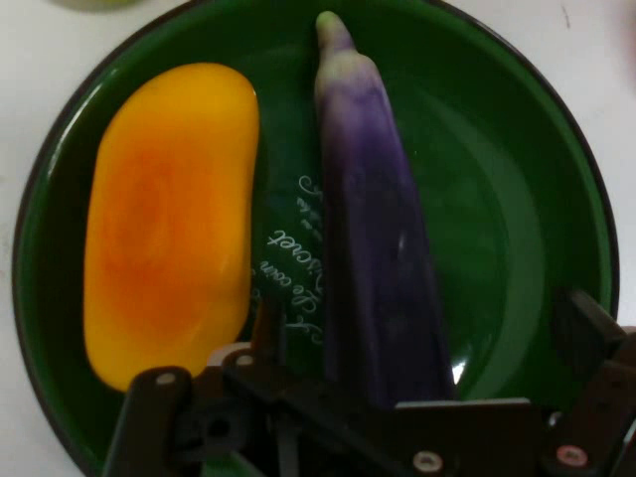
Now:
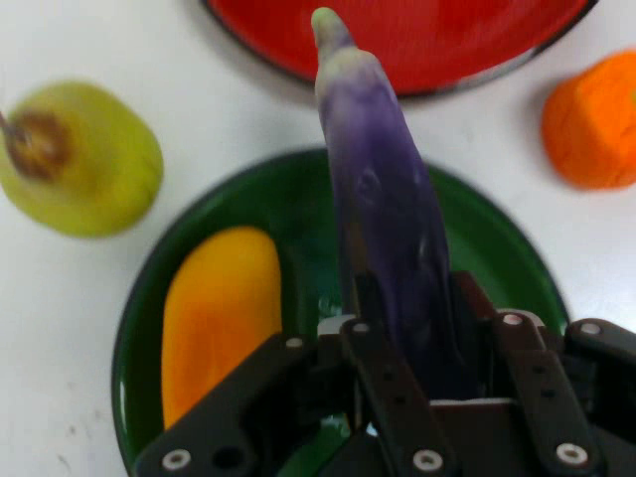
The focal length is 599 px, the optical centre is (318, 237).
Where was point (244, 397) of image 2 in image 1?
on the gripper
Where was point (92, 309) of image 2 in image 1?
[60, 97]
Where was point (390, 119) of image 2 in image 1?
moved
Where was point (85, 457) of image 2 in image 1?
[7, 273]
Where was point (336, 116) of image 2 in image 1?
moved
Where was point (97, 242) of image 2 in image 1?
[87, 16]
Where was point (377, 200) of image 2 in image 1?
moved
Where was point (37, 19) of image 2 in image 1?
out of view
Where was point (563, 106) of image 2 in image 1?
out of view
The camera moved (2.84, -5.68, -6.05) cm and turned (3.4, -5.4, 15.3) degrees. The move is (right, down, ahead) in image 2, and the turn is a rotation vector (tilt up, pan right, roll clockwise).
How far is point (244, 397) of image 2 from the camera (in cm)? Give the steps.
Match in image 1: it moves with the camera, so can't triangulate
Depth by eye ≈ 12.0 cm
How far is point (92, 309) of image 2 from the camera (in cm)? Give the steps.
Match in image 1: (60, 97)
Lens distortion: small
With the camera's turn undone = (60, 97) rotated by (-3.4, 5.4, -15.3) degrees = (104, 200)
Parallax in y = 200 − 309 = -109 px
Pixels from centre = 200 − 237 = -37 px
Depth = (focal length × move down − pixels from centre × move ahead) ÷ parallax = (599 × (-5.68) − (-37) × (-6.05)) ÷ (-109) = (-3402.32 − 223.85) ÷ (-109) = -3626.17 ÷ (-109) = 33.3 cm
